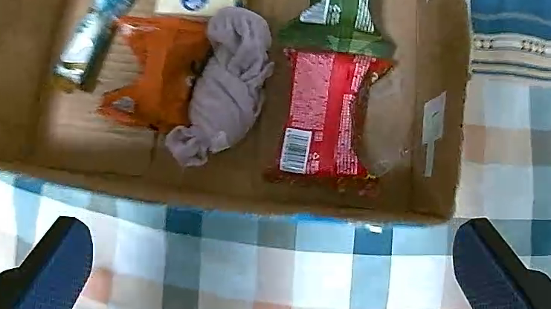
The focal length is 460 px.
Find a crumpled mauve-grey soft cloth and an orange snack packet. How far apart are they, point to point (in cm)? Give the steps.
Crumpled mauve-grey soft cloth: pixel (230, 87), depth ≈ 31.2 cm
Orange snack packet: pixel (156, 83), depth ≈ 30.8 cm
Gap across the image ≈ 5.1 cm
Depth gap = 31.2 - 30.8 = 0.4 cm
Total distance = √(gap across the image² + depth gap²) = √(5.1² + 0.4²) = 5.1 cm
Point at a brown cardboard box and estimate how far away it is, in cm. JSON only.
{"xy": [446, 64], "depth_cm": 27.2}
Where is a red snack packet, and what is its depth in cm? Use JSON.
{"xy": [327, 116], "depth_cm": 30.7}
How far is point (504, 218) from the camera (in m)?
0.31
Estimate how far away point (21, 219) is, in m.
0.34
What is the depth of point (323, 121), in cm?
30.7
